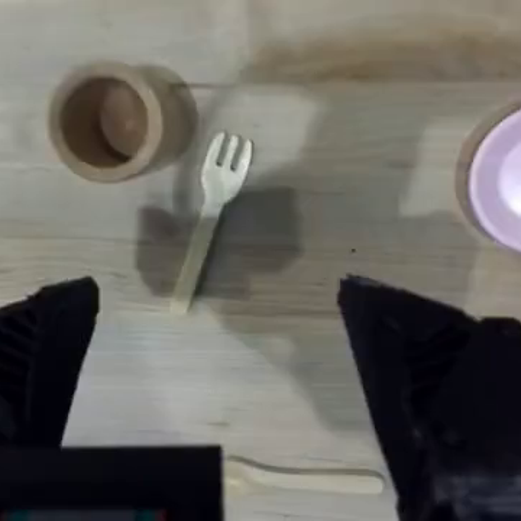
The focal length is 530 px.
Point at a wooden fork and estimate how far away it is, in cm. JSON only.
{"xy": [210, 217], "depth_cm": 31.4}
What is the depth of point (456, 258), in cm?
30.0
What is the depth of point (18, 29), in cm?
31.1
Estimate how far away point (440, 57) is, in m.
0.280
